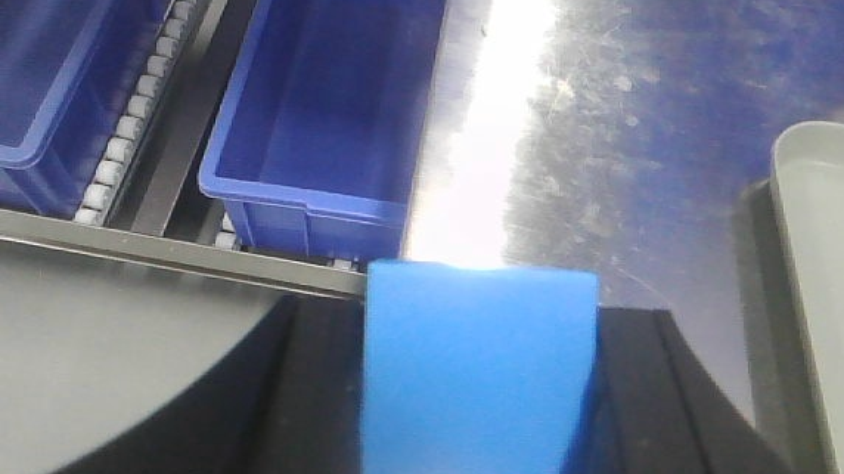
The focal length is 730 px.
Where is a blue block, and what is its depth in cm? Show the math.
Position in the image: (480, 356)
Edges: (364, 381), (589, 391)
Apparent span = sqrt((589 - 364)**2 + (391 - 381)**2) = 225 px
Actual span ~ 3.2 cm
Distance = focal length * actual span / apparent span = 730 * 3.2 / 225 = 10.4 cm
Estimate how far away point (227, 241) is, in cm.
91.8
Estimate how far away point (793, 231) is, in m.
0.302
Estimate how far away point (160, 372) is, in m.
1.017
